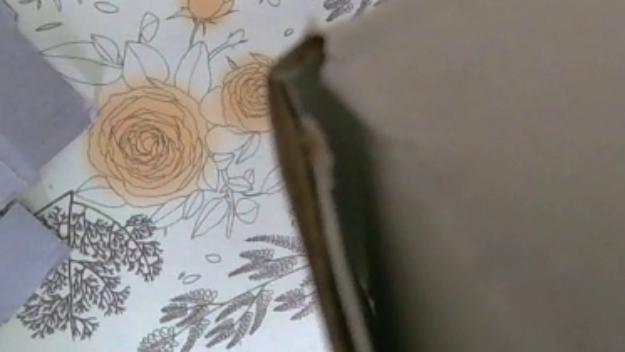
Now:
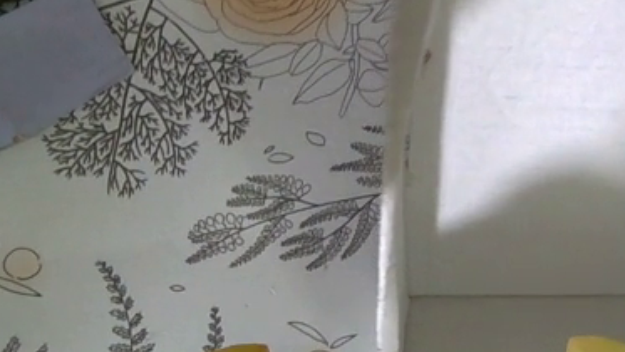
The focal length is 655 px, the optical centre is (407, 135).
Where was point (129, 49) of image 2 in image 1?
[64, 236]
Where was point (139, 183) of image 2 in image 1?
[94, 326]
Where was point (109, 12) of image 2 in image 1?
[43, 214]
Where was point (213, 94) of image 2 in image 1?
[132, 249]
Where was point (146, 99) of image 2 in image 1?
[85, 267]
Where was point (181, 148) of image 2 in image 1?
[119, 293]
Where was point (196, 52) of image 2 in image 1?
[113, 223]
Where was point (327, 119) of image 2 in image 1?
[218, 242]
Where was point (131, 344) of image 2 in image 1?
out of view
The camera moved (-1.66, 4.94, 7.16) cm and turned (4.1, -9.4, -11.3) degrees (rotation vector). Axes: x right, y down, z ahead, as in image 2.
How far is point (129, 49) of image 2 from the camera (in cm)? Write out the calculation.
In image 1: (64, 236)
Lens distortion: small
Corrected for the turn = (64, 236) rotated by (-4.1, 9.4, 11.3) degrees = (172, 220)
Parallax in y = 220 − 49 = 171 px
Pixels from centre = 220 − 135 = 85 px
Depth = (focal length × move down − pixels from centre × move ahead) ÷ parallax = (655 × 4.94 − 85 × 7.16) ÷ 171 = (3235.7 − 608.6) ÷ 171 = 2627.1 ÷ 171 = 15.4 cm
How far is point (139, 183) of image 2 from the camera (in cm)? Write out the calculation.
In image 1: (94, 326)
Lens distortion: small
Corrected for the turn = (94, 326) rotated by (-4.1, 9.4, 11.3) degrees = (179, 311)
Parallax in y = 311 − 183 = 128 px
Pixels from centre = 311 − 135 = 176 px
Depth = (focal length × move down − pixels from centre × move ahead) ÷ parallax = (655 × 4.94 − 176 × 7.16) ÷ 128 = (3235.7 − 1260.16) ÷ 128 = 1975.54 ÷ 128 = 15.4 cm
